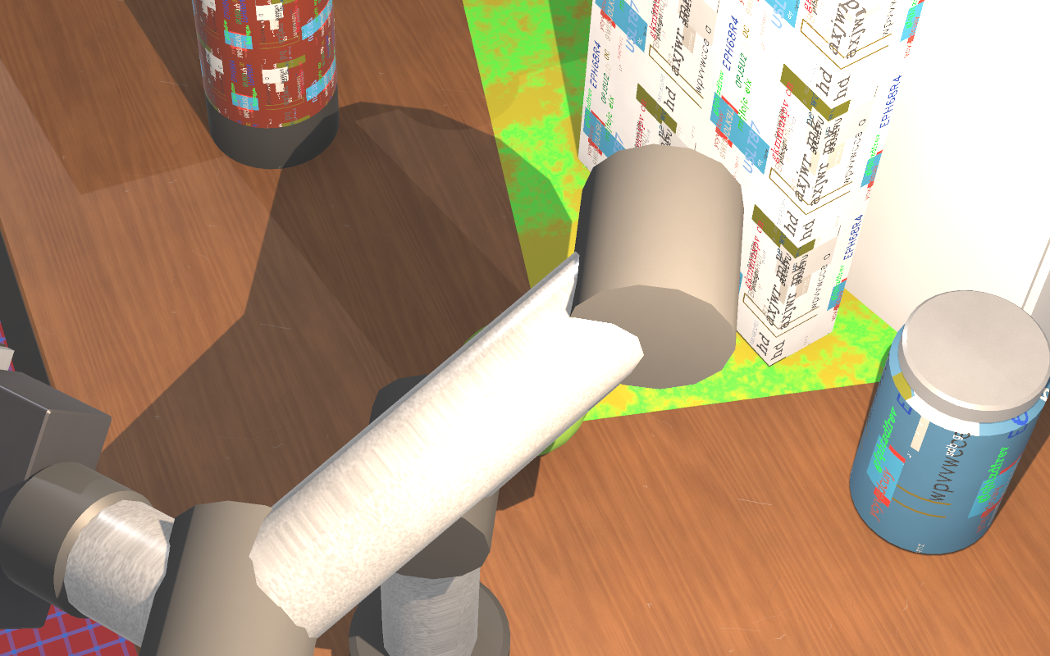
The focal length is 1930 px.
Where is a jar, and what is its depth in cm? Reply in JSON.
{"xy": [950, 421], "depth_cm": 101.9}
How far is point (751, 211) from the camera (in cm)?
113.1
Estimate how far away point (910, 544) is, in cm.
111.2
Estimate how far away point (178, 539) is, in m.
0.759
